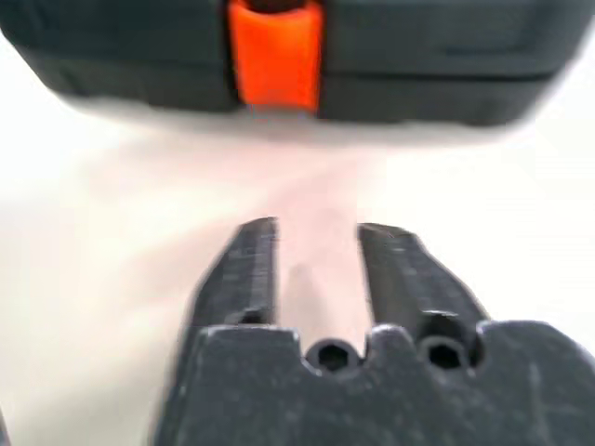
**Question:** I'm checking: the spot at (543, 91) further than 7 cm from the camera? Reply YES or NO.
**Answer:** YES

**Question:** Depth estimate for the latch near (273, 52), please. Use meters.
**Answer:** approximately 0.121 m

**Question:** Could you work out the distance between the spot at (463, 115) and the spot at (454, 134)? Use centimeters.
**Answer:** approximately 1.8 cm

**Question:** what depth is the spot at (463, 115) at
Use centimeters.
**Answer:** approximately 14.3 cm

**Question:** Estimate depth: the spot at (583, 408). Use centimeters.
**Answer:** approximately 4.6 cm

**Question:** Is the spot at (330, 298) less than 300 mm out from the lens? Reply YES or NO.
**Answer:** YES

